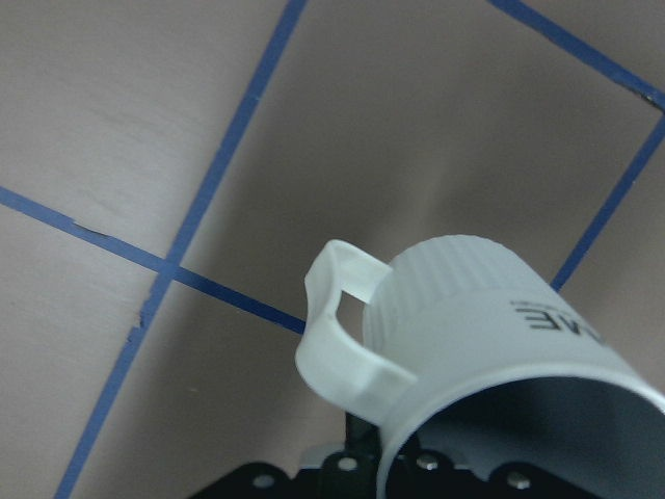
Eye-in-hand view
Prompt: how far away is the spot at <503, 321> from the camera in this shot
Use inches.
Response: 5.1 inches.

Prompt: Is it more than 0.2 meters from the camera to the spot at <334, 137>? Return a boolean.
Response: True

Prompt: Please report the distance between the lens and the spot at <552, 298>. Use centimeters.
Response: 14.9 centimeters.

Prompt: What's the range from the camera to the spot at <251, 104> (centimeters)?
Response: 26.5 centimeters.

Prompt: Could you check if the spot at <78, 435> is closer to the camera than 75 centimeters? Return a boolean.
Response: True

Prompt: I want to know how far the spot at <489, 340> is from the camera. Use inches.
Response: 4.8 inches.

